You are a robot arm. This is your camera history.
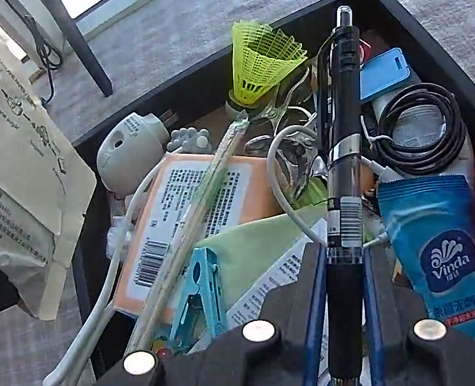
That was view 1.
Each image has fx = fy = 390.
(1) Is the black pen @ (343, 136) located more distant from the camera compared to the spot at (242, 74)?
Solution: No.
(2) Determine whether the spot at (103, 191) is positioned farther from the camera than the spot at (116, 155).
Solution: Yes.
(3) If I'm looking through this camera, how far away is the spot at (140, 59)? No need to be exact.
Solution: About 439 mm.
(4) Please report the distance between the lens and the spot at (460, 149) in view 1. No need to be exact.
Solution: About 204 mm.
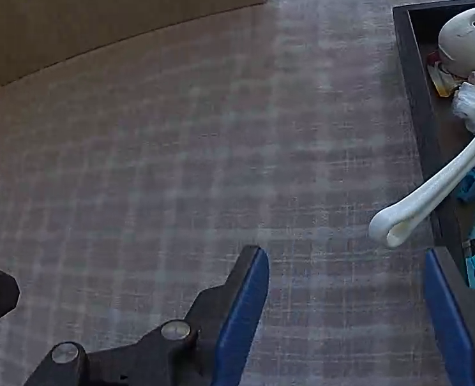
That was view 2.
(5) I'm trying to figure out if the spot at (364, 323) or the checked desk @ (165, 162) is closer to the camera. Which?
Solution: The spot at (364, 323).
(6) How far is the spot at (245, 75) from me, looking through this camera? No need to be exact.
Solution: About 405 mm.
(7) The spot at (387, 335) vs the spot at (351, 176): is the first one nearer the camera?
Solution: Yes.
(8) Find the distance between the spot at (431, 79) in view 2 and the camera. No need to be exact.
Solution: About 311 mm.
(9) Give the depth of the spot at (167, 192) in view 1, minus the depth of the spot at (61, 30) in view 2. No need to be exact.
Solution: -277 mm.
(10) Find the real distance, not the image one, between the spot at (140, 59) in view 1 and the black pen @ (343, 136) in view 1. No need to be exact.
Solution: About 378 mm.
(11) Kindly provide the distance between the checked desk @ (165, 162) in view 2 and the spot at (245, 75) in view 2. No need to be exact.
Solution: About 124 mm.
